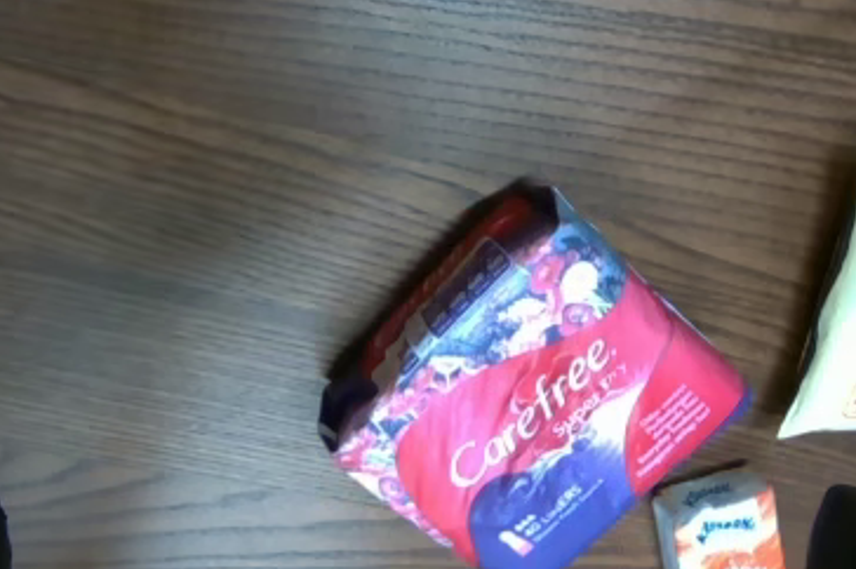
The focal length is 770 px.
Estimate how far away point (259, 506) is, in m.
0.352
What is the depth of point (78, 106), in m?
0.283
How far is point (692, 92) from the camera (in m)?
0.309
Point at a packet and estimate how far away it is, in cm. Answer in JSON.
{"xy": [523, 396], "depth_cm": 27.7}
